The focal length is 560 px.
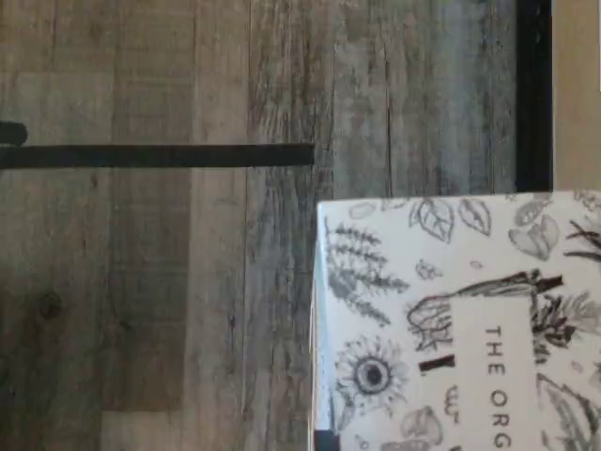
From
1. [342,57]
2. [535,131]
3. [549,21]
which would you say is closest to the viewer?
[549,21]

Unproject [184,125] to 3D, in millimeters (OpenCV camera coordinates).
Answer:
(-104, -92, 476)

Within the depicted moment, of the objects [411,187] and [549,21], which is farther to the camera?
[411,187]

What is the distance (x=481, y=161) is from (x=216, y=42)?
9.62 inches

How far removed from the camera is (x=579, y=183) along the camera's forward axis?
40.1 centimetres

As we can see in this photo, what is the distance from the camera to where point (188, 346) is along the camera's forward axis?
460 mm

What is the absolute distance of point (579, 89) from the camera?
0.41 meters

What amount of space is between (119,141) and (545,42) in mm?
344

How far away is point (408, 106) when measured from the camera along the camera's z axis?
1.569ft

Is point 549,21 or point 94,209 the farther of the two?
point 94,209

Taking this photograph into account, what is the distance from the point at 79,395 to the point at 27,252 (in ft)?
0.40

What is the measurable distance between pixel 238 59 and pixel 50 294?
248 millimetres

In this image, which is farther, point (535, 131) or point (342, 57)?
point (342, 57)

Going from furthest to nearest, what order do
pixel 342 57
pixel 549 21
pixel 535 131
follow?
pixel 342 57
pixel 535 131
pixel 549 21

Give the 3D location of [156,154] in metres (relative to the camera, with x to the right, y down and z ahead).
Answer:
(-0.127, -0.068, 0.473)

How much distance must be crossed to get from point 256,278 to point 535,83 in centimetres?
27.4

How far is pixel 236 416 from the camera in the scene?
1.493 feet

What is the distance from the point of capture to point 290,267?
46.6 cm

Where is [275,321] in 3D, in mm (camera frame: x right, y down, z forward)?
(-27, 70, 462)

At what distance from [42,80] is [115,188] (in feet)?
0.36

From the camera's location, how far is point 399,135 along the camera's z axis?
476mm

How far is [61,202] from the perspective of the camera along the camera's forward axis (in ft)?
1.54

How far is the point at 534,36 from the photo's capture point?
18.11 inches
